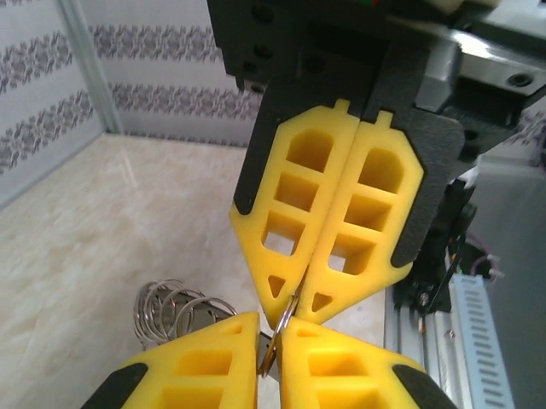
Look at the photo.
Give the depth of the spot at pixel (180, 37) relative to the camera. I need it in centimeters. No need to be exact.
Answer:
About 72 centimeters
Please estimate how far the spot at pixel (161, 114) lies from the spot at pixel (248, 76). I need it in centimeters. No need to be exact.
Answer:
About 81 centimeters
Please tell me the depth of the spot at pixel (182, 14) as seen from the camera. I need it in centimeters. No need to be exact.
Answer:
About 69 centimeters
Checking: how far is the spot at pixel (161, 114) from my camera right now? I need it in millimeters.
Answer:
About 864 millimeters
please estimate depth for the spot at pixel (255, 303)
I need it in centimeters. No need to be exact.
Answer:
About 45 centimeters
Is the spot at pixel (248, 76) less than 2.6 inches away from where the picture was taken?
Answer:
Nope
